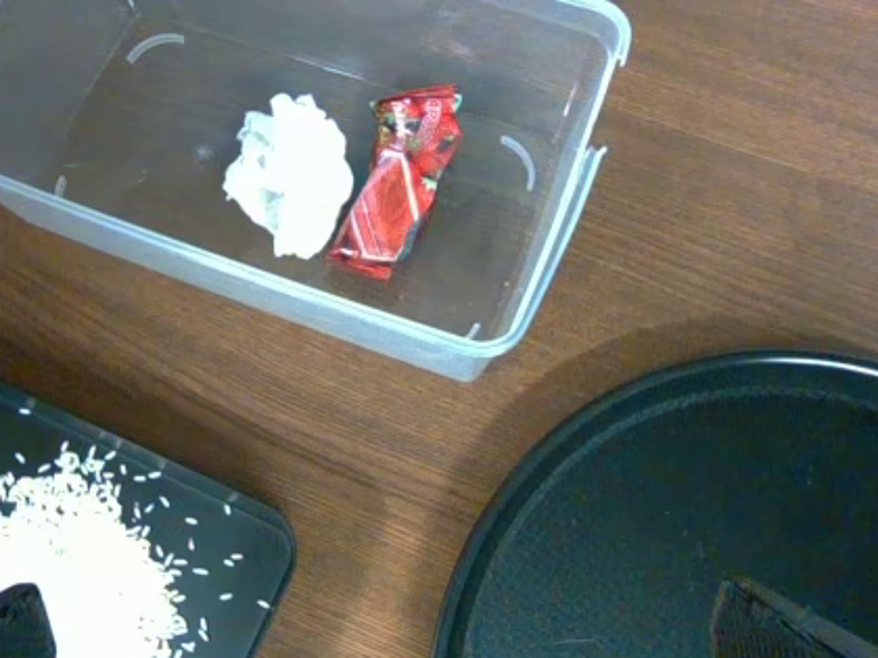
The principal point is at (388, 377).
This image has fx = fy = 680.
Give the red wrapper's coordinates in the camera frame, in centimetres, with axes x right, y down, z forward. (1.9, -13.7, 38.1)
Using the camera axes x right, y down, z forward, what are the x, y, z coordinates of the tissue in centimetres? (-5.2, -11.1, 36.8)
